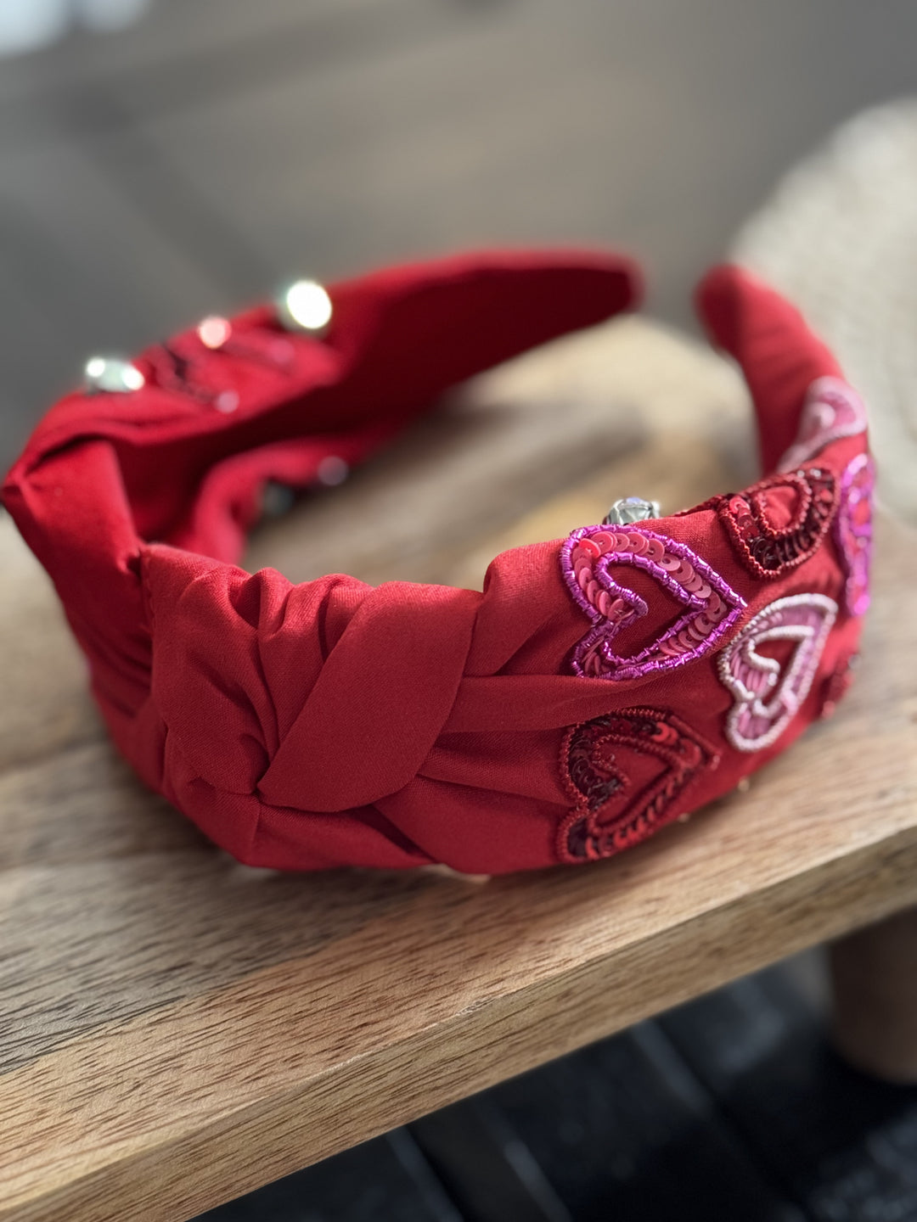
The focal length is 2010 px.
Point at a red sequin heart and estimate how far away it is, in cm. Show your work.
Location: (627, 779)
Edge pixels: (558, 854), (678, 720)
Size in the image = √((678 - 558)² + (854 - 720)²) = 180 px
Actual size ≈ 2.5 cm
Distance = focal length · actual size / size in the image = 2010 · 2.5 / 180 = 27.9 cm
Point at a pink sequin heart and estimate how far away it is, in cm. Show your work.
Location: (628, 606)
Edge pixels: (560, 563), (724, 633)
Size in the image = √((724 - 560)² + (633 - 563)²) = 178 px
Actual size ≈ 2.3 cm
Distance = focal length · actual size / size in the image = 2010 · 2.3 / 178 = 26.0 cm
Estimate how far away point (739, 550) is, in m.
0.266
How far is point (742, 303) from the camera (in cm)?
35.3
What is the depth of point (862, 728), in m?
0.304
